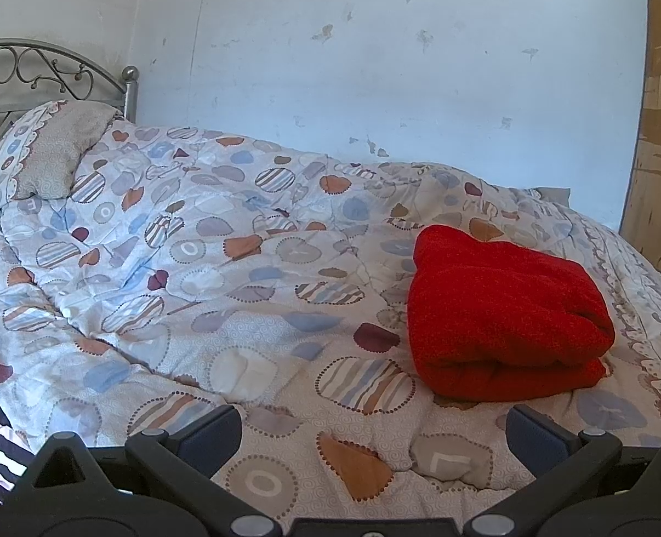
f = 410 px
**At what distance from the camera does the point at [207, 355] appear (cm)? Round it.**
37 centimetres

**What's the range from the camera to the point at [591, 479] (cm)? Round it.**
6 centimetres

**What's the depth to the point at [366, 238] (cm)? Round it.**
67 centimetres

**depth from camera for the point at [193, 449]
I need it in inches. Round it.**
4 inches

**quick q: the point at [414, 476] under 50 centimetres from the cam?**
yes

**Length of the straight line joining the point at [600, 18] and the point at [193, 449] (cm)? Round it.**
197 centimetres

